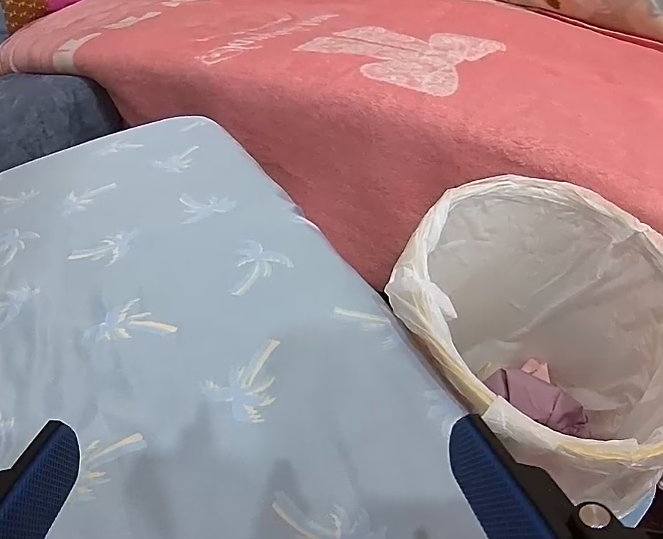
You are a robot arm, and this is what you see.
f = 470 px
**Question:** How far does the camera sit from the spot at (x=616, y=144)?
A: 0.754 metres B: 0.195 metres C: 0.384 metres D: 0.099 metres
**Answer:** C: 0.384 metres

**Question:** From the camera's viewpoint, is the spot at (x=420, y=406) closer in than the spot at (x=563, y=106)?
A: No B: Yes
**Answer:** B: Yes

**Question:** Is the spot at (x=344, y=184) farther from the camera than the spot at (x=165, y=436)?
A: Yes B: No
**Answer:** A: Yes

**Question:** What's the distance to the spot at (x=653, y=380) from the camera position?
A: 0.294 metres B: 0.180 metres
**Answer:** A: 0.294 metres

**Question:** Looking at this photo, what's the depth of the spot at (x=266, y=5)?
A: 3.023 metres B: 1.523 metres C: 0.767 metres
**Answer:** C: 0.767 metres

